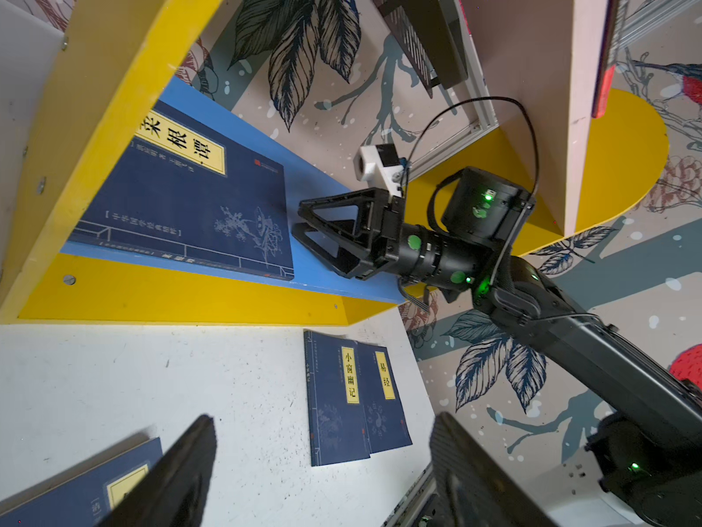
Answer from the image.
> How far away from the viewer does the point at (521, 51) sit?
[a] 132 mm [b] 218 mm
[b]
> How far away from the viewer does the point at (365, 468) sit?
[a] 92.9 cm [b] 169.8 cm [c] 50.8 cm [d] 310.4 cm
[c]
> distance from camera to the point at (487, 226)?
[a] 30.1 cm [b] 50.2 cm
[a]
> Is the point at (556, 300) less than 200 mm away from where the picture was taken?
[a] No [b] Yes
[a]
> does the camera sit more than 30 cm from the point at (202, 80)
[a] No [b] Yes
[b]
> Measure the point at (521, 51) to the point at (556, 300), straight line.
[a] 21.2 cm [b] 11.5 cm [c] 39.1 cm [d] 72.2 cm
[a]
